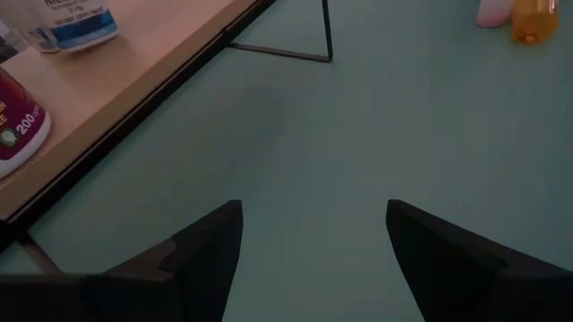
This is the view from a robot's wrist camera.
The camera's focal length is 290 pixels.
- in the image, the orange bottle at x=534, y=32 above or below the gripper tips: above
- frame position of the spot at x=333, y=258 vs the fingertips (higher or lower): lower
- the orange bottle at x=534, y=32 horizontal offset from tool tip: right: 265 millimetres
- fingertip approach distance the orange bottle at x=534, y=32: 259 millimetres
